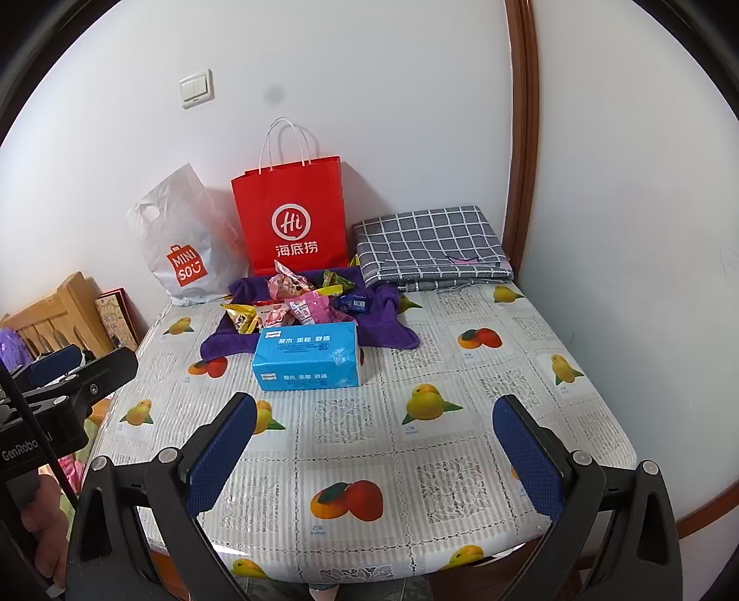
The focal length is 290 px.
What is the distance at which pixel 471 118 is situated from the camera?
55.9 cm

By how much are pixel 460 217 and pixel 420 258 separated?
0.194 m

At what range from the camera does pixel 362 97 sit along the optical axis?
0.512 metres

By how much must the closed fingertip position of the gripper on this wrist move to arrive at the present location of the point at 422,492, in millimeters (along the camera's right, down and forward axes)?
(53, 170, 152)

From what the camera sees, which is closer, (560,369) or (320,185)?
(560,369)

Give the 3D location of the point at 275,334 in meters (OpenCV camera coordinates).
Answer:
(-0.157, 0.032, 0.426)

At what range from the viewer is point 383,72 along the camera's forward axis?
0.474 metres

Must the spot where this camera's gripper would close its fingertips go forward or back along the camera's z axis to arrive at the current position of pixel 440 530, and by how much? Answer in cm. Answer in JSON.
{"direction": "forward", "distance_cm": 11.2}

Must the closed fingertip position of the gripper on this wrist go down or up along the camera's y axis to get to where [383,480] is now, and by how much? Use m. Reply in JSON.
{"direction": "down", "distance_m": 0.160}

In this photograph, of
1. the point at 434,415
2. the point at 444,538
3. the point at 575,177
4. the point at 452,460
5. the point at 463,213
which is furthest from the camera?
the point at 463,213

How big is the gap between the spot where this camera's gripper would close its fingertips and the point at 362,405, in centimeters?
27.8

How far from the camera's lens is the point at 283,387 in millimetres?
406

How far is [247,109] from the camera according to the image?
18.98 inches

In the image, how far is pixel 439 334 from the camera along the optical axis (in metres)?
0.496

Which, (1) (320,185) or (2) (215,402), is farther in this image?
(1) (320,185)

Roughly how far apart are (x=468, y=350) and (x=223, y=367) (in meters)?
0.431

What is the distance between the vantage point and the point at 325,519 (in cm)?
25.8

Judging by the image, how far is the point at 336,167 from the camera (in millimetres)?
512

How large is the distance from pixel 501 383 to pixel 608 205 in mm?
422

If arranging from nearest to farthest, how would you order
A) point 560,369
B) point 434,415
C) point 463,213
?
point 434,415, point 560,369, point 463,213

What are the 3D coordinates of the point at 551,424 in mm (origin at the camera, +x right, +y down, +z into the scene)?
(249, 155, 325)

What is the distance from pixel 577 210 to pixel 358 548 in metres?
0.725

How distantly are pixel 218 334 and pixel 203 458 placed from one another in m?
0.464

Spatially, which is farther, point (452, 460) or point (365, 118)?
point (365, 118)

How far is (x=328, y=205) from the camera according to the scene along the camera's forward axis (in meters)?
0.557

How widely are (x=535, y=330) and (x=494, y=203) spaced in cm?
41.6

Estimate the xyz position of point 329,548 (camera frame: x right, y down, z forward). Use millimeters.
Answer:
(-50, 254, 228)
